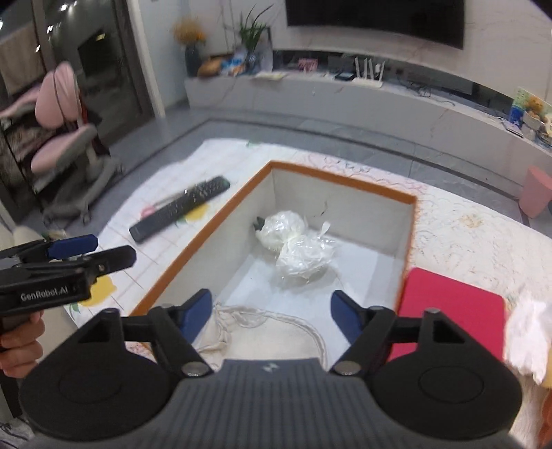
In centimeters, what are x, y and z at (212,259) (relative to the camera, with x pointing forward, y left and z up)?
(30.9, 7.5, -3.3)

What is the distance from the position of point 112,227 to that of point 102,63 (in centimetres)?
215.9

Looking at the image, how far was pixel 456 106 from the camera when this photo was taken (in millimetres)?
1166

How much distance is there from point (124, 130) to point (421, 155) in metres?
2.46

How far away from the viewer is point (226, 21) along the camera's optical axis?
5.377 feet

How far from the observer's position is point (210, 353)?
0.29m

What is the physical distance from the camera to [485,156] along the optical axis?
46.07 inches

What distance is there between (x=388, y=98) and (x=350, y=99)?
0.851ft

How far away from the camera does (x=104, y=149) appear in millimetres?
1415

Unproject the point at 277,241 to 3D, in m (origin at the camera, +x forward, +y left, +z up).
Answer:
(0.360, -0.006, -0.012)

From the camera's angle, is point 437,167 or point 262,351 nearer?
point 262,351

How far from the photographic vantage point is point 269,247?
37.0 cm

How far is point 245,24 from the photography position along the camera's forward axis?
5.232 ft

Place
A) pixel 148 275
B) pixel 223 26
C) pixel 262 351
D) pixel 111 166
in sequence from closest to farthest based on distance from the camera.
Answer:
pixel 262 351 < pixel 148 275 < pixel 111 166 < pixel 223 26

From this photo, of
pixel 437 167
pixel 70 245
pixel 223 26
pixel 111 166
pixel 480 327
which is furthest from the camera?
pixel 223 26

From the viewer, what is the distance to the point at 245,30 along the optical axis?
60.68 inches

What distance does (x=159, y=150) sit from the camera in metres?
1.67

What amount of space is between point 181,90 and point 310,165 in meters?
2.33

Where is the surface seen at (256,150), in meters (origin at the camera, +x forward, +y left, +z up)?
(0.650, 0.043, 0.213)

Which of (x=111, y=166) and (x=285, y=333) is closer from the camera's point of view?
(x=285, y=333)

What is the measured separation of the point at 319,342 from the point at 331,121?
169.2 cm

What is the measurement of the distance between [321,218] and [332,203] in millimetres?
36
